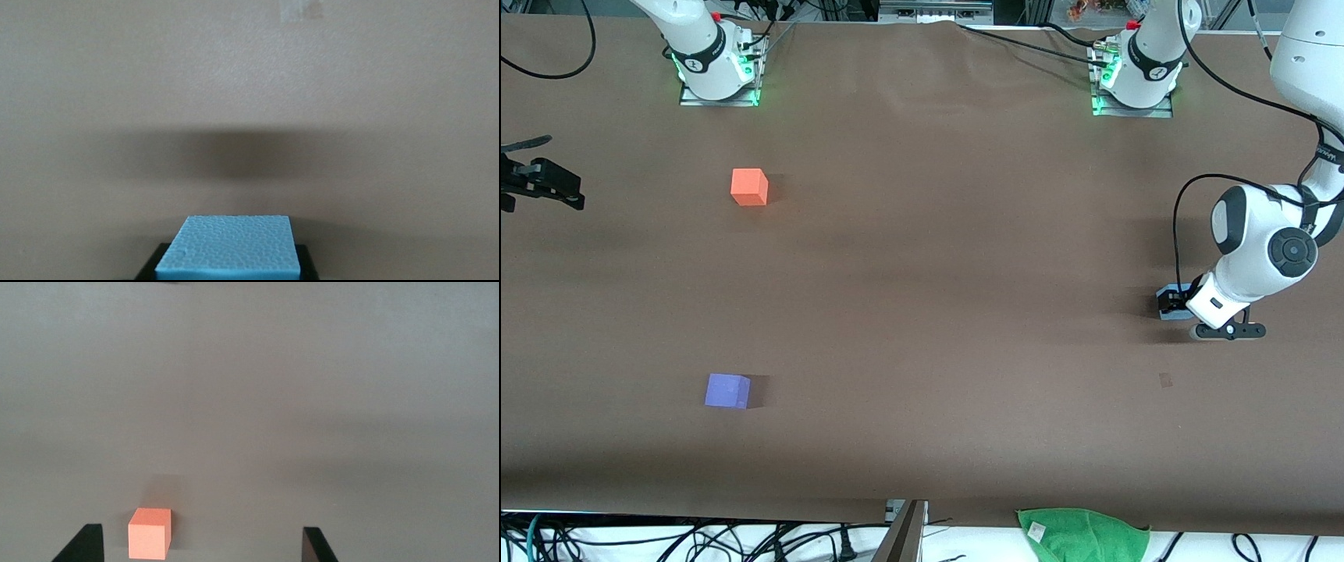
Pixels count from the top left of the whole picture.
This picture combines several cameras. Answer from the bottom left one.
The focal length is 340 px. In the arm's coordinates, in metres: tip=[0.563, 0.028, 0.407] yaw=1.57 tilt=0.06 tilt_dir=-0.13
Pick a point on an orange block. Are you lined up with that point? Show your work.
Orange block: pixel (150, 533)
Where the gripper would land: (221, 401)
Offset right in the image ≈ -0.118 m
Offset up in the image ≈ -0.209 m
Image right, in the arm's axes = (cos(yaw), sin(yaw)) = (cos(1.57), sin(1.57)) = (0.001, 1.000)
Image up, in the arm's axes = (-sin(yaw), cos(yaw)) = (-1.000, 0.001)
Move = offset right × image right + offset up × image up = -0.118 × (0.001, 1.000) + (-0.209) × (-1.000, 0.001) = (0.209, -0.118) m
New position = tip + move = (0.563, 0.028) + (0.209, -0.118) = (0.772, -0.090) m
Distance to move = √(0.209² + (-0.118)²) = 0.240 m
Lined up (within 0.02 m)? 0.240 ≥ 0.02, so no
